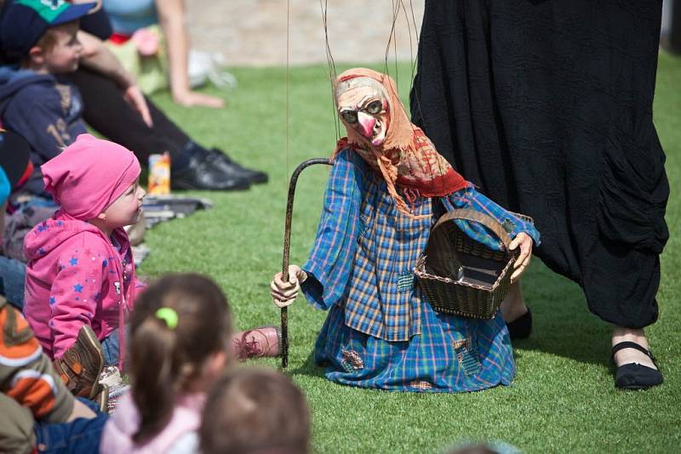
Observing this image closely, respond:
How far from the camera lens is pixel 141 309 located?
395cm

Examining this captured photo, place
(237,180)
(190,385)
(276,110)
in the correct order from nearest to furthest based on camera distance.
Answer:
(190,385) < (237,180) < (276,110)

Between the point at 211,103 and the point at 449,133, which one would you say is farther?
the point at 211,103

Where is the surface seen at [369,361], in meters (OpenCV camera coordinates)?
(0.10, 0.44, 6.12)

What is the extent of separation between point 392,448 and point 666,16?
15935mm

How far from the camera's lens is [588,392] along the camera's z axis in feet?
20.1

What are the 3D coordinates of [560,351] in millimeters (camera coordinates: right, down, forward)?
(816, 463, 6898)

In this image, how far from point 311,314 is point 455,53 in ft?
5.40

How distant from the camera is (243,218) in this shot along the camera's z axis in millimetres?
10219

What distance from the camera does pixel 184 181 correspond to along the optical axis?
11.3 m

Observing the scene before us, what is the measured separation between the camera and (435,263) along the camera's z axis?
6156mm

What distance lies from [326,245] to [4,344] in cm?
184

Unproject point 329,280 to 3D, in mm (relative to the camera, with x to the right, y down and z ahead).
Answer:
(-37, 170, 5934)

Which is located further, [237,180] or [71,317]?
[237,180]

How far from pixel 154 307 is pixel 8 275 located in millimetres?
3425

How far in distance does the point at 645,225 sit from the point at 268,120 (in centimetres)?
822

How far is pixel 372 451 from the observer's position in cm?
532

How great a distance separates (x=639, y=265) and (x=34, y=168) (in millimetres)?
3735

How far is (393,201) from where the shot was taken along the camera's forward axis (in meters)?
5.94

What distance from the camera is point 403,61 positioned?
57.7 feet

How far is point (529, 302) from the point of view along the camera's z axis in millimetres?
8023

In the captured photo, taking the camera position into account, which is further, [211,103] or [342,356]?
[211,103]

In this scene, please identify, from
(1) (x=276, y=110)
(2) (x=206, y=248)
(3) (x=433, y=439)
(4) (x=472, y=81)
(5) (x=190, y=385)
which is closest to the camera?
(5) (x=190, y=385)
